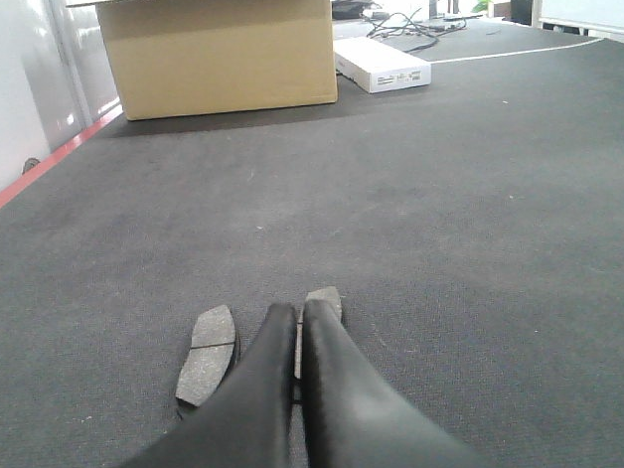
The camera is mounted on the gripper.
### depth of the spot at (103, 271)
19.3 inches.

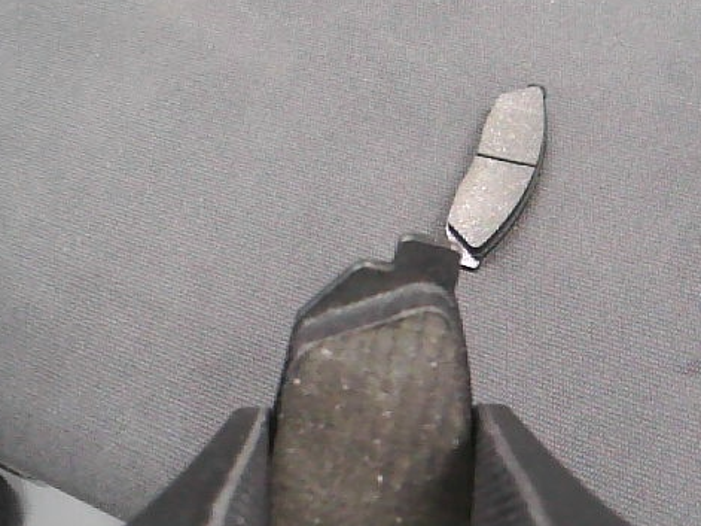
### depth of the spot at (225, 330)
15.7 inches.

